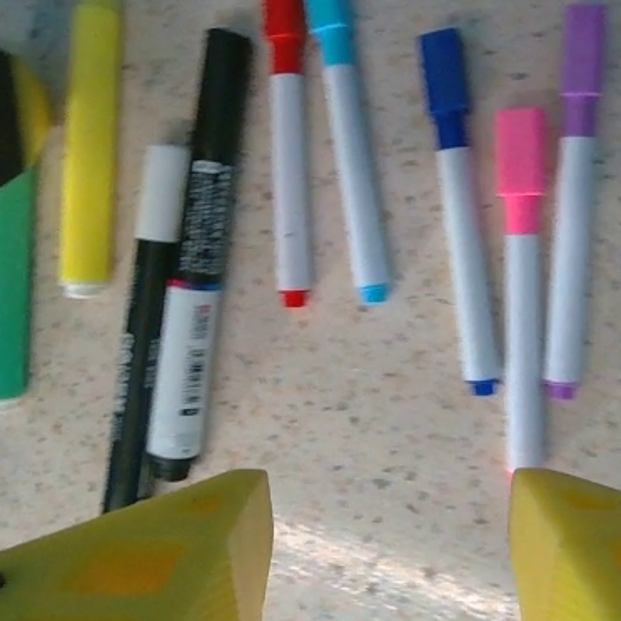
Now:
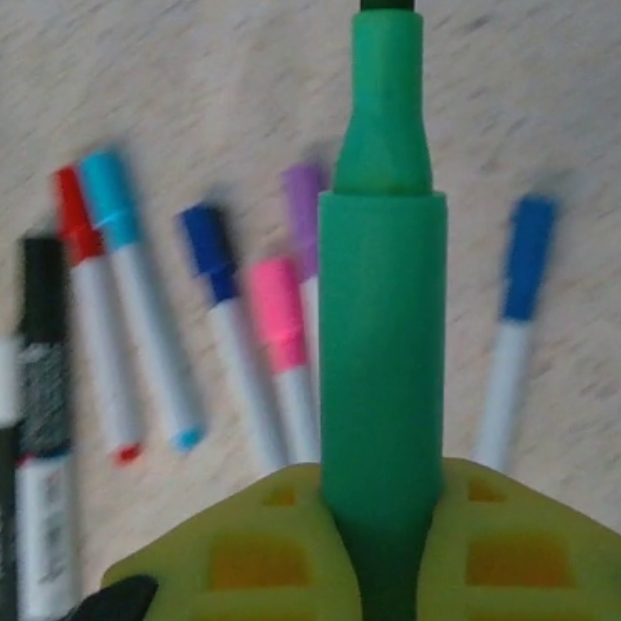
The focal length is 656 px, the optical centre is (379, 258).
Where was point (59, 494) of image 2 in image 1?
[208, 328]
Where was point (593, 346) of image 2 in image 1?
out of view
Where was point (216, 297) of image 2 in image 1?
[439, 141]
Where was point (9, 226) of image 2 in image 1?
[184, 19]
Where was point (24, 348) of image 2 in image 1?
[192, 159]
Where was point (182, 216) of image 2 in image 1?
[419, 40]
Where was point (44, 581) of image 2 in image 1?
[182, 414]
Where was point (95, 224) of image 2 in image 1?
[307, 31]
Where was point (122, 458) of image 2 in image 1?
[287, 301]
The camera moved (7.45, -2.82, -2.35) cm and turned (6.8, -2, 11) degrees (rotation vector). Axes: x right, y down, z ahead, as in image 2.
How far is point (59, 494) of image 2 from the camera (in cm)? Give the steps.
Same point in image 1: (208, 328)
Lens distortion: small
With the camera's turn undone = (208, 328) rotated by (-6.8, 2, -11) degrees = (253, 437)
Shift in x = 253 - 59 = 194 px
Pixels from centre = 253 - 379 = -126 px
Depth = (focal length * move right - pixels from centre * move ahead) / shift = (656 * 7.45 - (-126) * (-2.35)) / 194 = (4887.2 - 296.1) / 194 = 4591.1 / 194 = 23.7 cm
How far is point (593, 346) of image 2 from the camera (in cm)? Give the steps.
Same point in image 1: out of view, so can't triangulate
Depth by eye ≈ 18.4 cm
